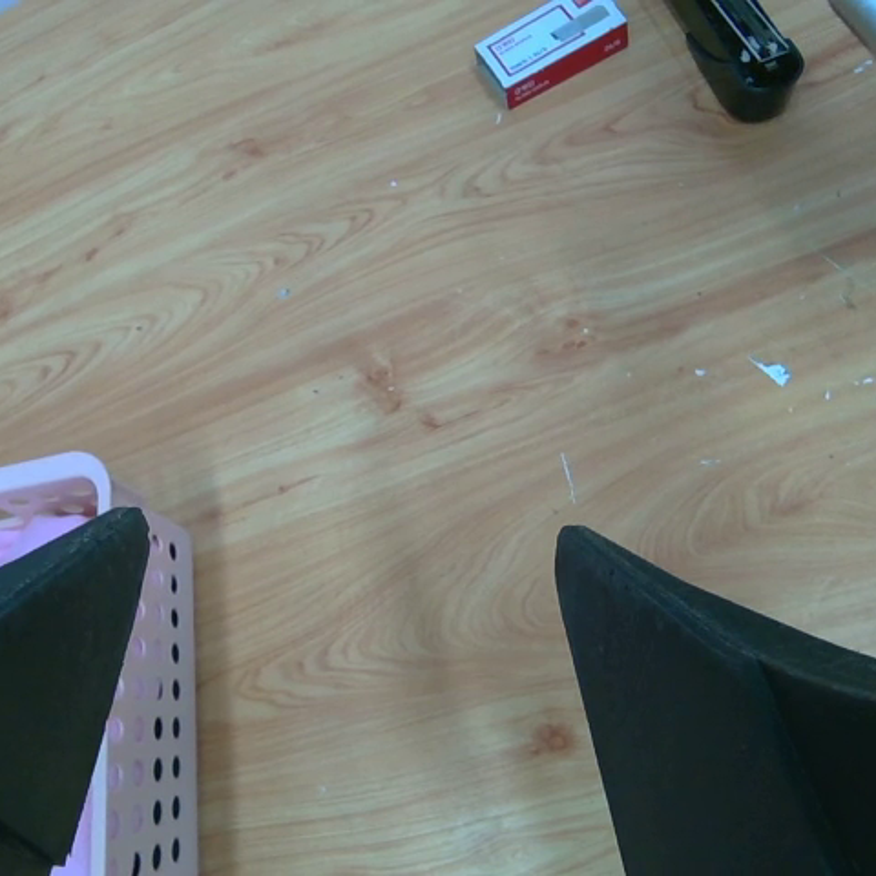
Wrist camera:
(1) What distance is the pink perforated basket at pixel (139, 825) from the robot's fingertips? Use a full sentence.
Solution: Measured at the fingertips, my distance to the pink perforated basket is 6.8 in.
(2) Robot self-check: advance 9 in in gripper direction; still short of the small red-and-white rectangular box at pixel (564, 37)?
Solution: yes
(3) What is the remaining forward travel for the fingers to reach the black stapler? Use a full sentence.
Solution: Looking down the gripper's axis, the fingertips are behind the black stapler by 9.9 in.
